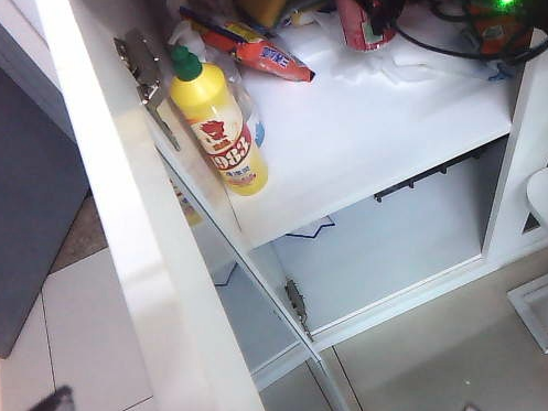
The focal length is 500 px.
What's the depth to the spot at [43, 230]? 133.2 cm.
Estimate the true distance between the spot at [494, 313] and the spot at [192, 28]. 78.2 cm.
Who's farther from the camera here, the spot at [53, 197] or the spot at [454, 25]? The spot at [53, 197].
